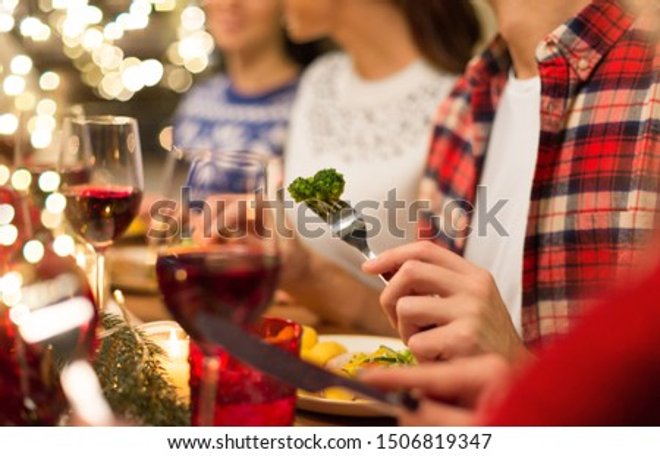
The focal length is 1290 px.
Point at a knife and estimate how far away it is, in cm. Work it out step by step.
Location: (294, 365)
Edges: (197, 327), (414, 409)
Apparent size = sqrt((414 - 197)^2 + (409 - 327)^2) = 232 px
Real size ≈ 13.9 cm
Distance from the camera = focal length * real size / apparent size = 1290 * 13.9 / 232 = 77.3 cm
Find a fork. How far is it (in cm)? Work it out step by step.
Location: (346, 226)
Edges: (323, 201), (390, 277)
Apparent size = sqrt((390 - 323)^2 + (277 - 201)^2) = 101 px
Real size ≈ 7.6 cm
Distance from the camera = focal length * real size / apparent size = 1290 * 7.6 / 101 = 97.1 cm
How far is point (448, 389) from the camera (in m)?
0.769
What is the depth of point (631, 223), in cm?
123.8
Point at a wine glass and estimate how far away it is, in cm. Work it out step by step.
Location: (219, 255)
Edges: (198, 423), (233, 156)
Apparent size = sqrt((233 - 198)^2 + (423 - 156)^2) = 269 px
Real size ≈ 16.6 cm
Distance from the camera = focal length * real size / apparent size = 1290 * 16.6 / 269 = 79.6 cm
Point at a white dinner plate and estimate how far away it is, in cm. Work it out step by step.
Location: (348, 405)
Edges: (326, 412), (376, 336)
Apparent size = sqrt((376 - 326)^2 + (412 - 336)^2) = 91 px
Real size ≈ 6.7 cm
Distance from the camera = focal length * real size / apparent size = 1290 * 6.7 / 91 = 95.0 cm
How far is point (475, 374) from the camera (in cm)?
76.6
